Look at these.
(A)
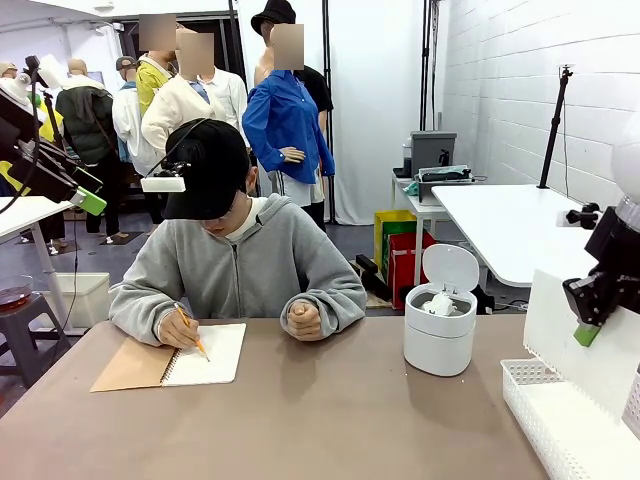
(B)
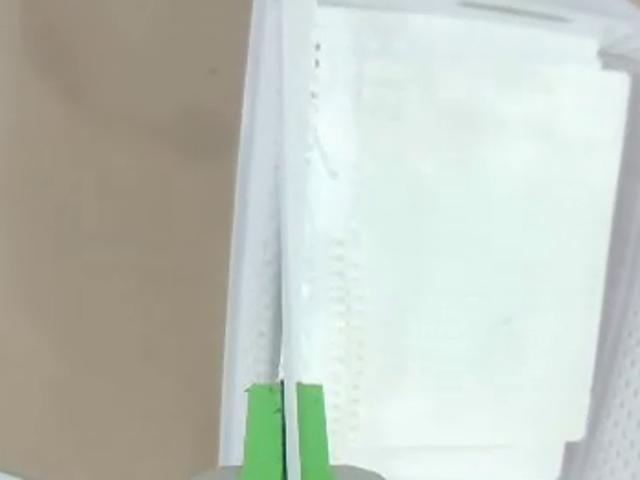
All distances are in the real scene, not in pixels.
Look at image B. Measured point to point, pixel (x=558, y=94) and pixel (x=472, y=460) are 8 inches apart.
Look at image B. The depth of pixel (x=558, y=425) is 14 inches.
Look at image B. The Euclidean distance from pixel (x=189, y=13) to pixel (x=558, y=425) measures 12 inches.
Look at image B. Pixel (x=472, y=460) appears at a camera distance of 14 inches.
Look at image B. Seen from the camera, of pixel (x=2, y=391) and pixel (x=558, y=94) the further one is pixel (x=2, y=391).
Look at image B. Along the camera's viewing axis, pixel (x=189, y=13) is 13 inches out.
